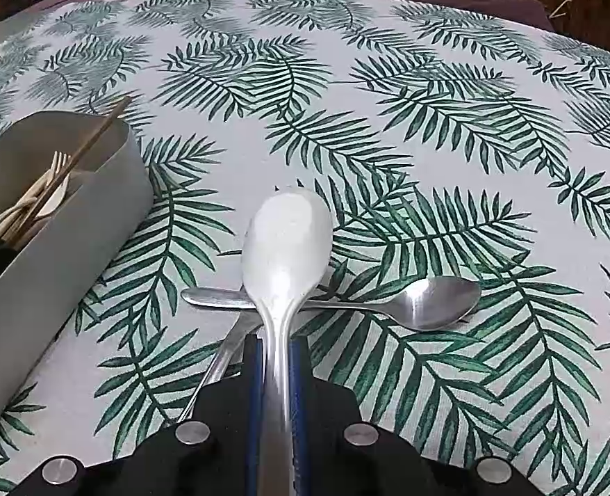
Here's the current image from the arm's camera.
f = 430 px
The depth at the white spoon seen at <287, 242> is 140 mm.
The depth at the small metal spoon seen at <431, 302> is 193 mm.
Of the two, the tray seen at <35, 291> and pixel <237, 423>, the one nearest the camera is pixel <237, 423>.
In this photo, of pixel <47, 170> and pixel <169, 370>, the more distant one is pixel <47, 170>.
Depth comparison of pixel <207, 283> and pixel <329, 95>: the farther is pixel <329, 95>.
The real-world distance between the small metal spoon seen at <431, 302> and the tray seen at <35, 291> is approximately 191 mm.
From the lens, pixel <228, 316> is about 206 mm away.
